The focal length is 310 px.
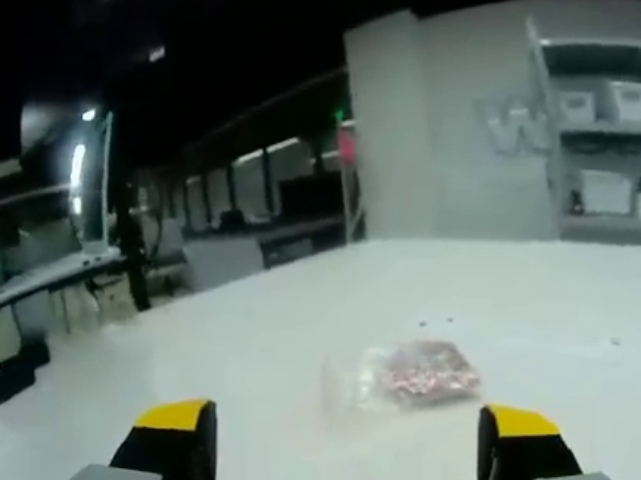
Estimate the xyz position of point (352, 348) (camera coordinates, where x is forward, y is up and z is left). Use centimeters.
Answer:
(32.2, -11.7, -3.5)

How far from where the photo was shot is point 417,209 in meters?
2.518

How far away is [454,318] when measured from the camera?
0.356 metres

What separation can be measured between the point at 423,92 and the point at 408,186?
0.837 metres

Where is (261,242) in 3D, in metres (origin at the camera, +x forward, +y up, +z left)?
(2.177, -0.013, 0.416)

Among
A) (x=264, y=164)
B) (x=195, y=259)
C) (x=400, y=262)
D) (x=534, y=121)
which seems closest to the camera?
(x=400, y=262)

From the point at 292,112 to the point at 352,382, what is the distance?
388.2cm

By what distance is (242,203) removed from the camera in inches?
175.90

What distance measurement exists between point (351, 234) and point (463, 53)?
6.570 feet

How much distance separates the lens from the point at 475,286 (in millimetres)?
464

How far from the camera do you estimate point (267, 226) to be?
96.05 inches

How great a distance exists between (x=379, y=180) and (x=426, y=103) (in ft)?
2.633

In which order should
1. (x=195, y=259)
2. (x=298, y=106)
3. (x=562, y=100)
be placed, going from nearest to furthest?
(x=562, y=100), (x=195, y=259), (x=298, y=106)

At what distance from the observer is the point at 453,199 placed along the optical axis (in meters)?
1.177

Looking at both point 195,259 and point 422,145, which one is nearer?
point 422,145

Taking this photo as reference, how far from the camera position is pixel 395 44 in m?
2.368

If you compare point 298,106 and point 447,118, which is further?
point 298,106

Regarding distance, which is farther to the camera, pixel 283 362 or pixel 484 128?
pixel 484 128

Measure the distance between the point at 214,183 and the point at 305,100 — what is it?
2.091 meters

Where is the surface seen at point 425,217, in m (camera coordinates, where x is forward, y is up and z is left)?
(2.492, 0.199, -0.868)

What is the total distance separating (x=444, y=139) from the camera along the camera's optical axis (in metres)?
2.473

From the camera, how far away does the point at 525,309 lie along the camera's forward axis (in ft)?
1.109

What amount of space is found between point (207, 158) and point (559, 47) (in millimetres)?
4679
